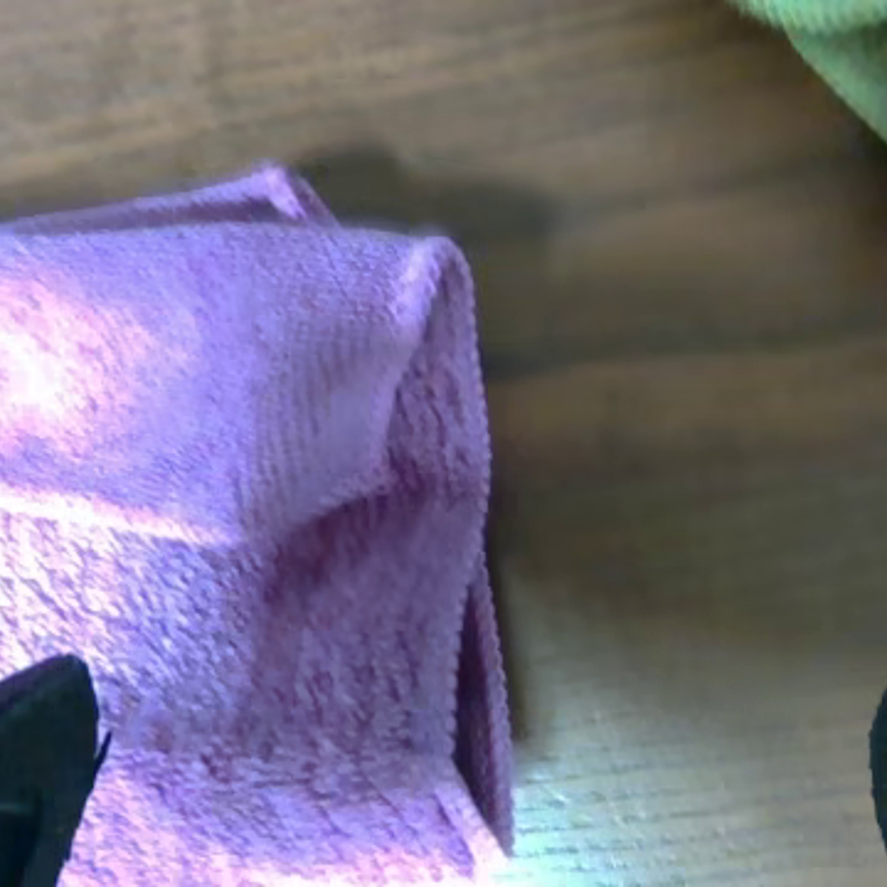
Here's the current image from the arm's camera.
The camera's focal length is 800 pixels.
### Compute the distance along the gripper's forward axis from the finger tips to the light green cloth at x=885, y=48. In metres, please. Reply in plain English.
Ignoring sideways offset, the light green cloth at x=885, y=48 is ahead of the fingertips along the gripper's axis by 0.078 m.

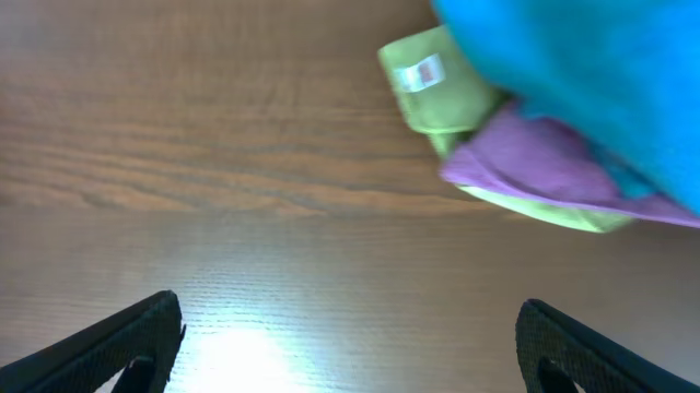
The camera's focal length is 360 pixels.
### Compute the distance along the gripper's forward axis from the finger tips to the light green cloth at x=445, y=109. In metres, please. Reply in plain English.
Ignoring sideways offset, the light green cloth at x=445, y=109 is ahead of the fingertips along the gripper's axis by 0.203 m.

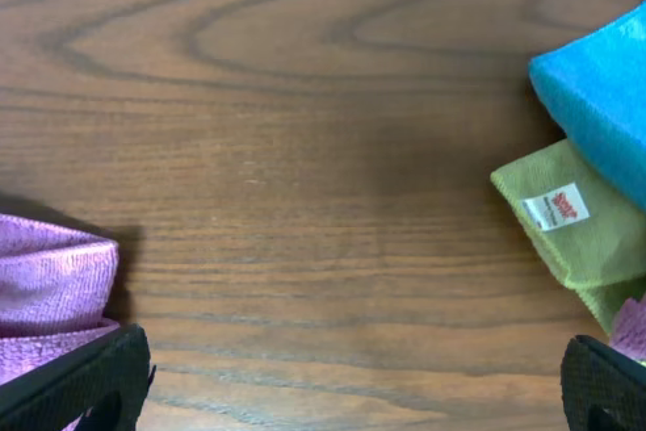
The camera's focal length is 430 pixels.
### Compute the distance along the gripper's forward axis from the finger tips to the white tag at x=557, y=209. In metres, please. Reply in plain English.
Ignoring sideways offset, the white tag at x=557, y=209 is ahead of the fingertips along the gripper's axis by 0.148 m.

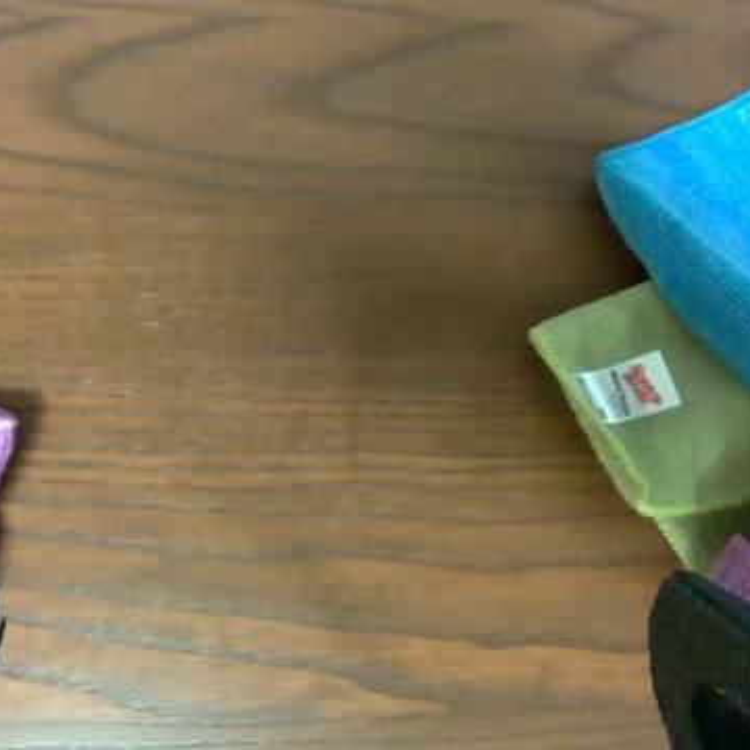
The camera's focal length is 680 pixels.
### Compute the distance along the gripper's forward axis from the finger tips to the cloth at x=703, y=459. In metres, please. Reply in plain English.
Ignoring sideways offset, the cloth at x=703, y=459 is ahead of the fingertips along the gripper's axis by 0.136 m.

